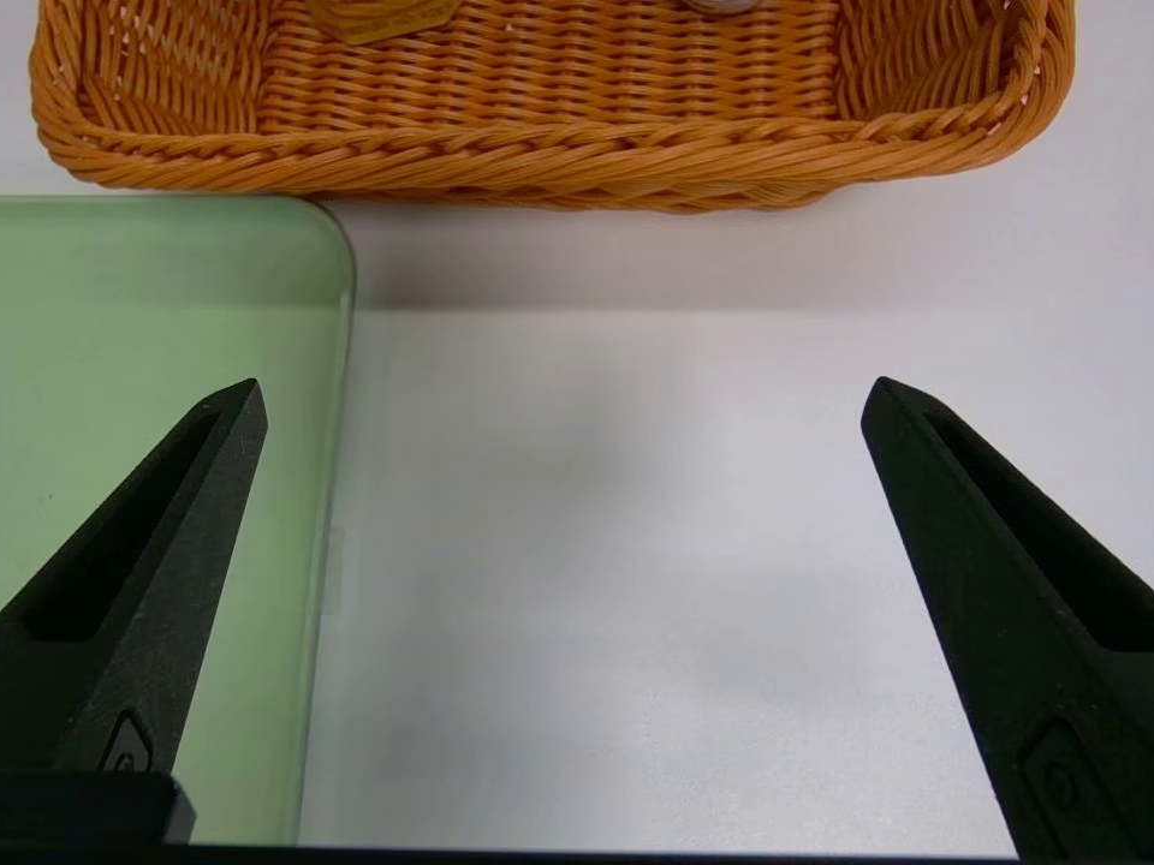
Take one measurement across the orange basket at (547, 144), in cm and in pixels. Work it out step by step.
Actual size ≈ 28.8 cm
Opposite edges: (31, 106), (1060, 106)
Size in pixels = 1060 - 31 = 1029 px
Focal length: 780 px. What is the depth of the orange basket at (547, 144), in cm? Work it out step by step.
Distance = focal length × actual size / size in pixels = 780 × 28.8 / 1029 = 21.8 cm
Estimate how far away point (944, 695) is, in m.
0.250
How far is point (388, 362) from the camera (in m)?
0.299
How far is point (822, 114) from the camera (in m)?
0.285
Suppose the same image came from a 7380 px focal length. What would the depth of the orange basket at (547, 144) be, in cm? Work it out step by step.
Distance = focal length × actual size / size in pixels = 7380 × 28.8 / 1029 = 206.6 cm
